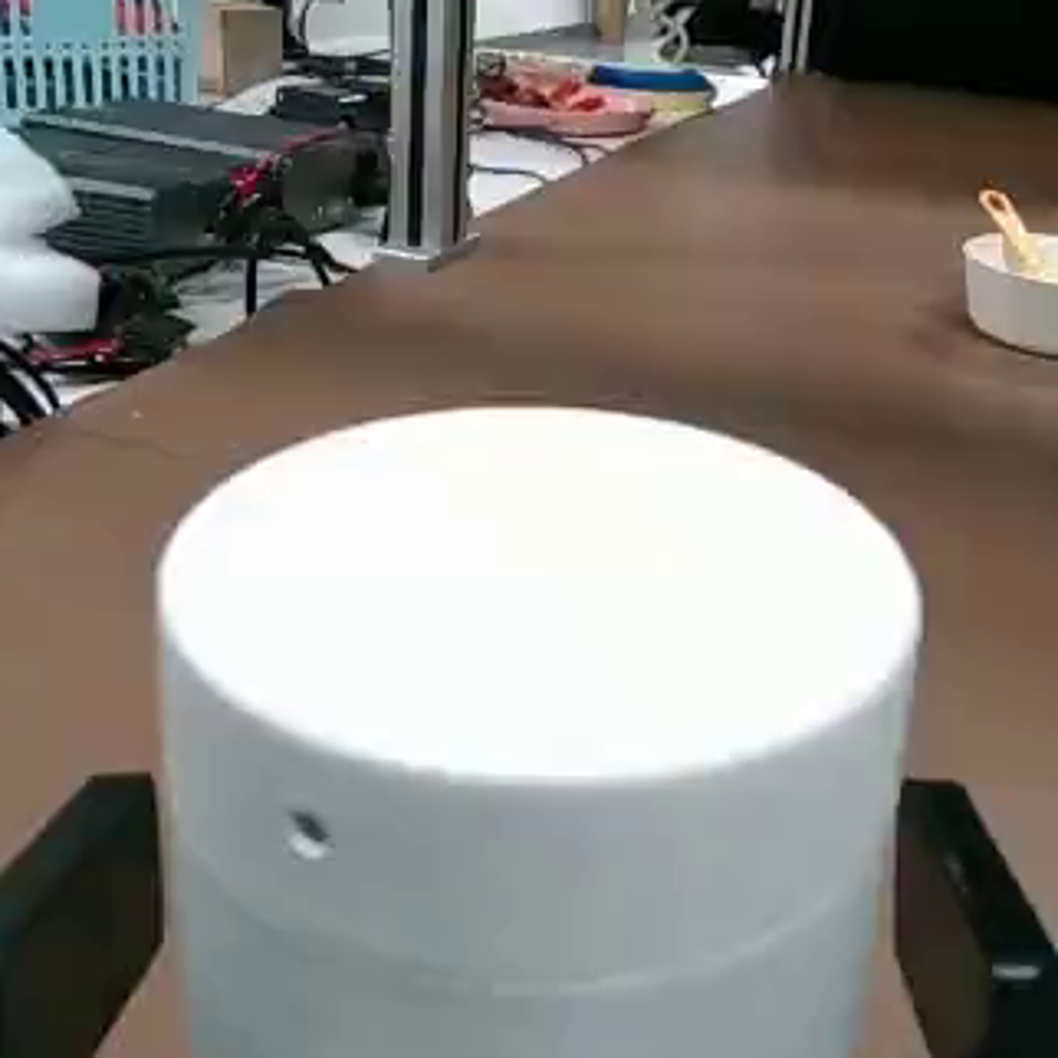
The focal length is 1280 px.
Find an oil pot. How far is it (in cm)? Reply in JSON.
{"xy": [537, 760], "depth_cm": 7.9}
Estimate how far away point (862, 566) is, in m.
0.102
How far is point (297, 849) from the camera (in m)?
0.085
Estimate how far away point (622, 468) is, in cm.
11.4
